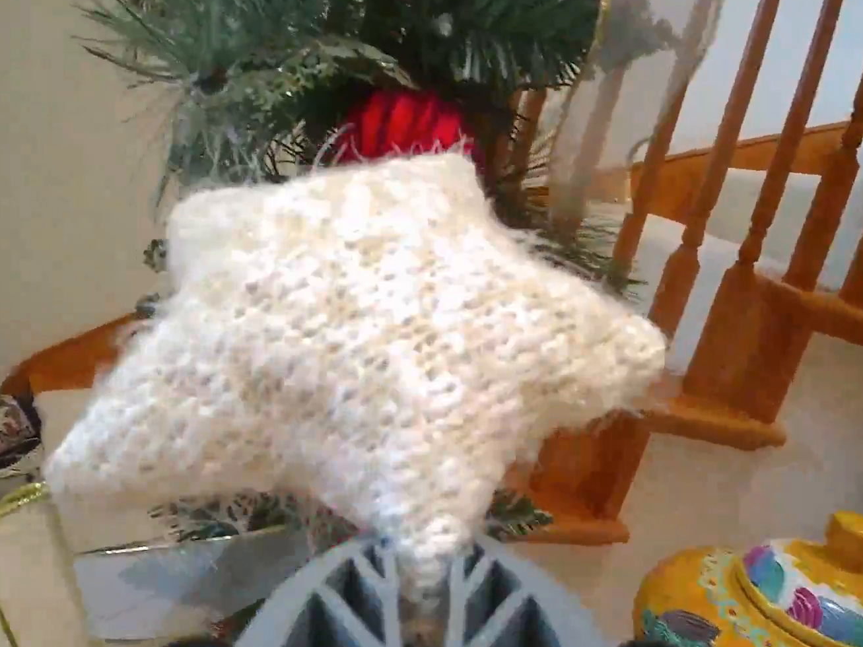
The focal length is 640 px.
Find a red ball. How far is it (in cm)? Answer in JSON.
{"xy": [400, 122], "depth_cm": 29.0}
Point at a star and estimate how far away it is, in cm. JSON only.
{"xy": [358, 345], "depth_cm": 11.2}
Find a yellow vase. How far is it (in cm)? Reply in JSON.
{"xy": [793, 627], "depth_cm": 24.4}
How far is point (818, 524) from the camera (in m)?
0.881
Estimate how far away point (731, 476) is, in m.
0.889
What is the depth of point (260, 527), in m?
0.395
